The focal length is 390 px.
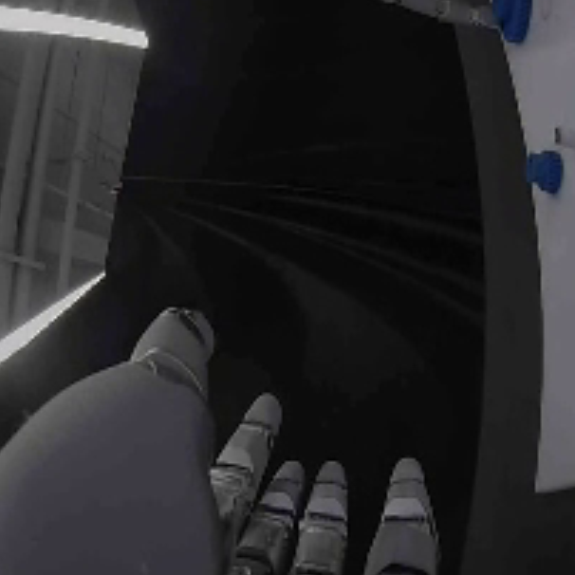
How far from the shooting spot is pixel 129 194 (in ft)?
4.443

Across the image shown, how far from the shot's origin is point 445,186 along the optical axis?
115.9 cm

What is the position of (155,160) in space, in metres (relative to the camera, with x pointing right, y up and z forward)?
(-0.479, 0.393, 1.385)

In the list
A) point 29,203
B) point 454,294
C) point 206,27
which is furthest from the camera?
point 29,203

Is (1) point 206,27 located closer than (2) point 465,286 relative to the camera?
No

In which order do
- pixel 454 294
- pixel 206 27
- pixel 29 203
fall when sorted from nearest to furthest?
pixel 454 294 < pixel 206 27 < pixel 29 203

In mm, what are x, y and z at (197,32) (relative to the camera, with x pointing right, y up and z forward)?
(-300, 814, 1410)

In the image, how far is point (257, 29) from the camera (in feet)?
4.402

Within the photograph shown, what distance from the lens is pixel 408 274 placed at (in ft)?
3.476

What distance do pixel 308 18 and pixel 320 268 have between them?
2.371 ft

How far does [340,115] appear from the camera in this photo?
4.169 ft

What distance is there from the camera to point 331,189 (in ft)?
4.012

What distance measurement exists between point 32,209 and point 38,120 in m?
0.453

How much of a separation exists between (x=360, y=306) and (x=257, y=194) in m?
0.449

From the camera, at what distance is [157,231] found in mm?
1271

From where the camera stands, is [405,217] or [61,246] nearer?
[405,217]

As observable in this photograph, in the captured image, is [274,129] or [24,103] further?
[24,103]

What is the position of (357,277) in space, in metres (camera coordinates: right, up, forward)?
(0.190, 0.023, 1.076)

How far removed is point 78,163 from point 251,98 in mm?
1701

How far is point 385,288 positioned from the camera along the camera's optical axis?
3.449 ft

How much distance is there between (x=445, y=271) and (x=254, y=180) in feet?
2.056

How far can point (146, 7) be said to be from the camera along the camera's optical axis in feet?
4.619

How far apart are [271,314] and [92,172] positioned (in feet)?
6.997
